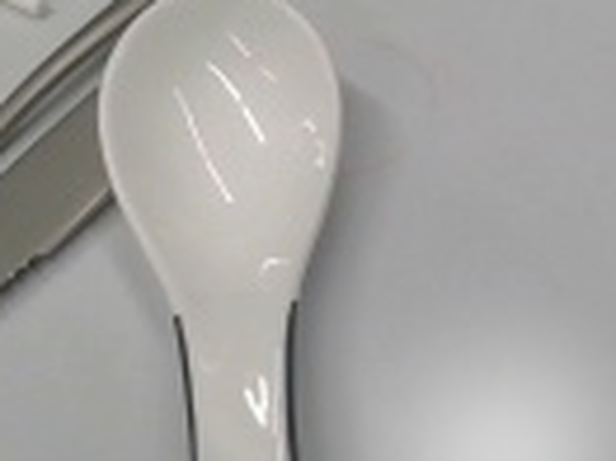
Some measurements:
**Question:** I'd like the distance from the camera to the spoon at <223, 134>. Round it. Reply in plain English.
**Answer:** Roughly 18 centimeters from the viewpoint.

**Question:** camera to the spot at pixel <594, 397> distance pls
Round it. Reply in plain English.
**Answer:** 15 centimeters from the camera.

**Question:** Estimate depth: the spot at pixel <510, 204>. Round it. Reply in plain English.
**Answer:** Roughly 18 centimeters from the viewpoint.

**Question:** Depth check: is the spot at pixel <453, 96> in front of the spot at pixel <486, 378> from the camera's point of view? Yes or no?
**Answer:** No

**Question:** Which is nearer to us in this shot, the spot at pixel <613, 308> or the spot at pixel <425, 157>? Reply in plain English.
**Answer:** It looks like the spot at pixel <613, 308> is nearer.

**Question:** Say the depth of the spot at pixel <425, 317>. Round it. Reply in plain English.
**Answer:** 16 centimeters or so.

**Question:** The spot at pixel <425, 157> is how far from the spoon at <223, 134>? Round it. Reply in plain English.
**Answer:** Approximately 4 centimeters.

